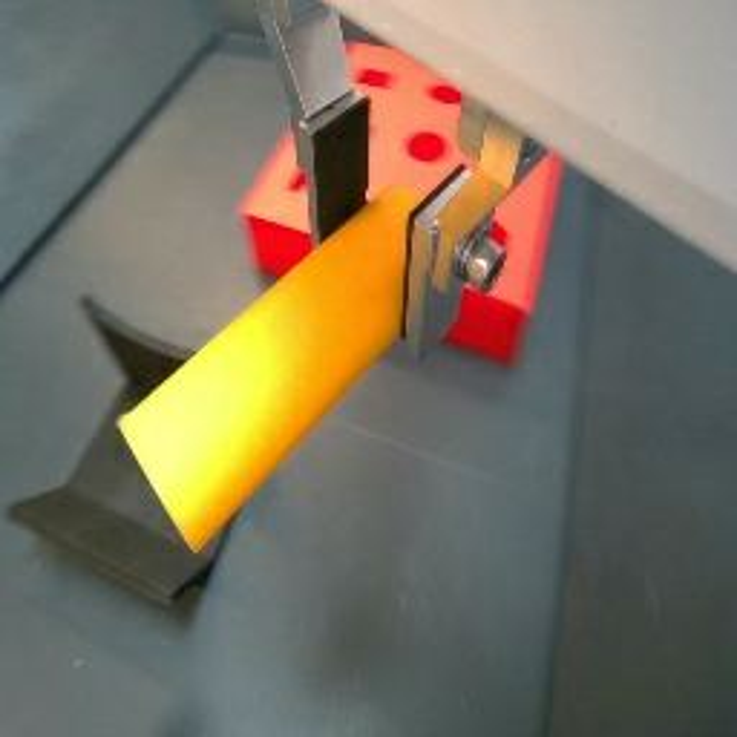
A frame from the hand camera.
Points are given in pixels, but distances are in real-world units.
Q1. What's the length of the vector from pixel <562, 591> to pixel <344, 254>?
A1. It's about 218 mm.

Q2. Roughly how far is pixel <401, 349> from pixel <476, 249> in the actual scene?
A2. 247 mm or so.

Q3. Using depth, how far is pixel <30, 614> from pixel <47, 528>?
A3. About 51 mm.

